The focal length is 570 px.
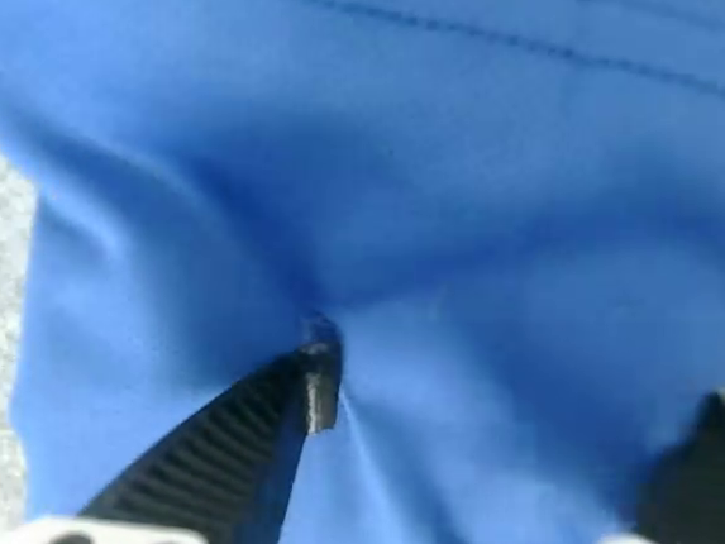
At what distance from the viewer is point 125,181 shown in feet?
0.355

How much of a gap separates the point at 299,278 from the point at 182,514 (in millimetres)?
48

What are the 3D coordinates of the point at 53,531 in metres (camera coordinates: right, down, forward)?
(-0.039, 0.033, 0.073)

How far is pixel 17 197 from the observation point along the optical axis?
0.109m

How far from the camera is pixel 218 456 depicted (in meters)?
0.094

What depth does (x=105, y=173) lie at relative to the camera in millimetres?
108

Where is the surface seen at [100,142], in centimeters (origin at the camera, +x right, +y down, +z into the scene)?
(-4.9, -2.4, 10.6)

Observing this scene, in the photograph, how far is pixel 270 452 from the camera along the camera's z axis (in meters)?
0.097

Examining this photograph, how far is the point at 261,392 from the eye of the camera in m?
0.110

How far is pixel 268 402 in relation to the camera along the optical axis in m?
0.107

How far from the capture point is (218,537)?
0.264 feet

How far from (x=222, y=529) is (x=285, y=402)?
2.9 cm
